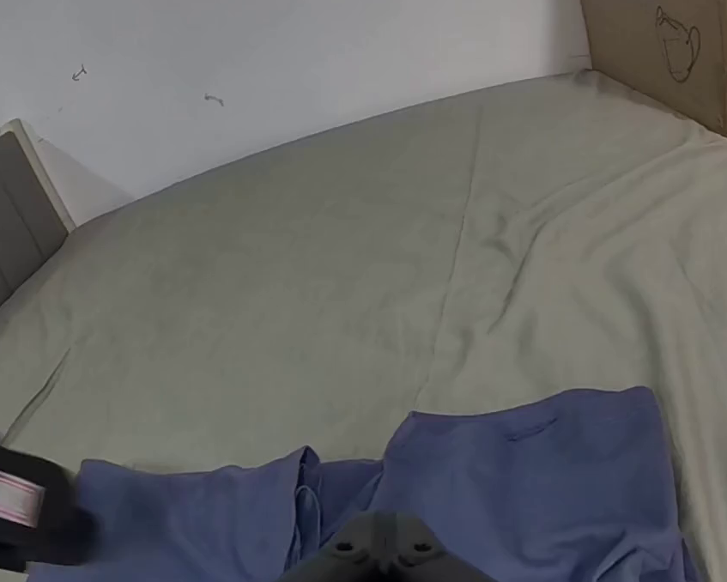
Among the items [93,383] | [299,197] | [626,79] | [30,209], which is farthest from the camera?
[30,209]

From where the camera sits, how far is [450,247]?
1.623 feet

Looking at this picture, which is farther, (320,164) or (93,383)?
(320,164)

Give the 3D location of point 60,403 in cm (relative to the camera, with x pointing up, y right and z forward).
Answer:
(-12.5, -34.8, 48.2)

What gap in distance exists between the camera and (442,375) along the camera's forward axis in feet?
1.14

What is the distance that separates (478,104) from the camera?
956 mm

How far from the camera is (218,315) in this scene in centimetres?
52.8

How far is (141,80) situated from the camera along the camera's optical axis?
1109 mm

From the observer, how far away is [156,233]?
2.913ft

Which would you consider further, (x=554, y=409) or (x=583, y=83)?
(x=583, y=83)

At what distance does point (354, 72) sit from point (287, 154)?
0.26 metres

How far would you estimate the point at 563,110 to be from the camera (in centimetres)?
78.2

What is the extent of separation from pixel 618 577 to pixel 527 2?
116.7 cm

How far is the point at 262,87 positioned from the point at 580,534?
1165mm

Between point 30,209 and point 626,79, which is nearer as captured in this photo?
point 626,79

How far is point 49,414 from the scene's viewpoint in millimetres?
471

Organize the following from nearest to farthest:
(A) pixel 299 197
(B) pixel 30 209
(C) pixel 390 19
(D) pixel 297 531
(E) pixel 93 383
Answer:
1. (D) pixel 297 531
2. (E) pixel 93 383
3. (A) pixel 299 197
4. (C) pixel 390 19
5. (B) pixel 30 209

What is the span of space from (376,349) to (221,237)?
43.6cm

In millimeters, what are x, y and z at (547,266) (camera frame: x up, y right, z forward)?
(23, 162, 413)

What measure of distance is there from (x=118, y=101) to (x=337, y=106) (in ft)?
1.93

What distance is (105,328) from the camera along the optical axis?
0.61 m

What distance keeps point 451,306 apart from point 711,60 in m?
0.56

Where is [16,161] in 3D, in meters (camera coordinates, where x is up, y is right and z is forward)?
(0.370, -0.968, 1.119)
